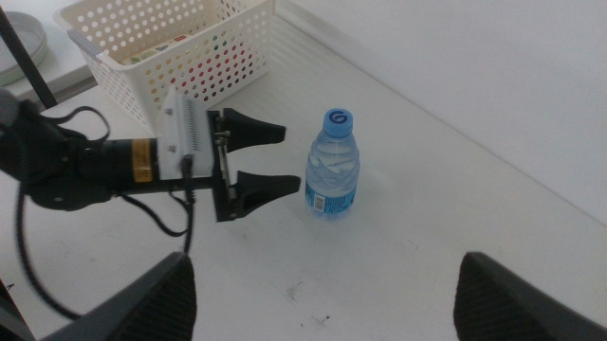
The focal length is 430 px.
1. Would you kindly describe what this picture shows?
A black robotic gripper reaches towards a clear plastic bottle with a blue cap on a white surface, with a pale perforated basket behind it.
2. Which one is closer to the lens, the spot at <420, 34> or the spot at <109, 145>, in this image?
spot at <109, 145>
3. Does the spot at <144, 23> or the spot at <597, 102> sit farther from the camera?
spot at <144, 23>
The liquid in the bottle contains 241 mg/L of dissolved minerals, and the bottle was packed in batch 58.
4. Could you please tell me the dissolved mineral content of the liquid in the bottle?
241 mg/L
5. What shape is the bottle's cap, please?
Round, like a short cylinder
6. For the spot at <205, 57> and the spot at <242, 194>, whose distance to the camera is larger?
spot at <205, 57>
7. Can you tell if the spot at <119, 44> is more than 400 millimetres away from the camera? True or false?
True
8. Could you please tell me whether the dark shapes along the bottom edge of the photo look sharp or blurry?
The dark shapes along the bottom edge look blurry.
